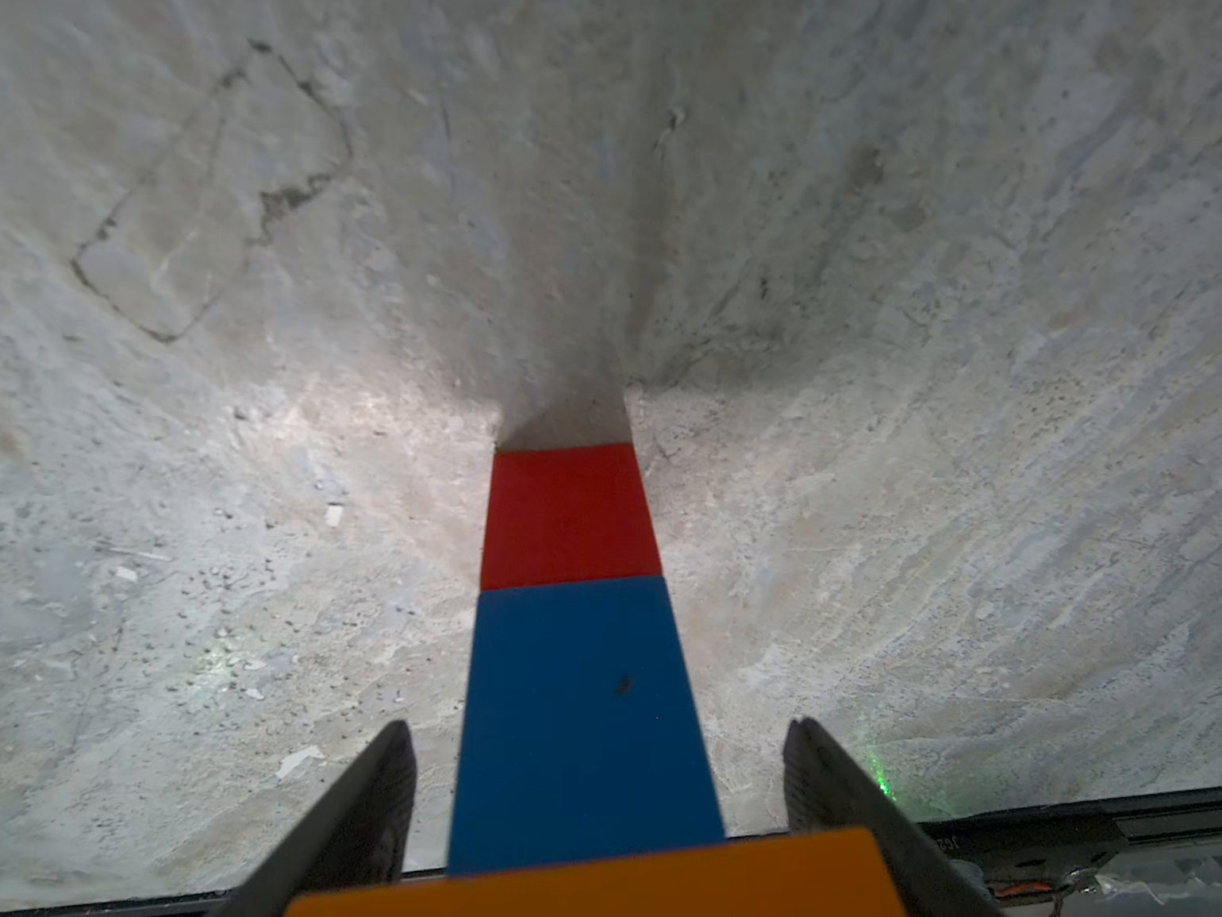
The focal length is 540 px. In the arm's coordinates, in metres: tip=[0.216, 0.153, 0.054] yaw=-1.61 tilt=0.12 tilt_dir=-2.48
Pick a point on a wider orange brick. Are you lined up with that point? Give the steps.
Wider orange brick: pixel (599, 884)
Where the gripper would land: (579, 545)
Error right in the image: about -0.002 m
Error up in the image: about 0.028 m (measured in the arm's xy plane; from this camera angle, the point appears below the landing spot)
Image right, in the arm's axes = (cos(yaw), sin(yaw)) = (cos(-1.61), sin(-1.61)) = (-0.039, -0.999)
Image up, in the arm's axes = (-sin(yaw), cos(yaw)) = (0.999, -0.039)
Move = error right * image right + error up * image up = -0.002 * (-0.039, -0.999) + 0.028 * (0.999, -0.039) = (0.028, 0.001) m
Goal = tip + move = (0.216, 0.153) + (0.028, 0.001) = (0.244, 0.154) m
Distance to move = sqrt(0.028^2 + 0.001^2) = 0.028 m
Lined up (within 0.02 m)? 0.028 >= 0.02, so no
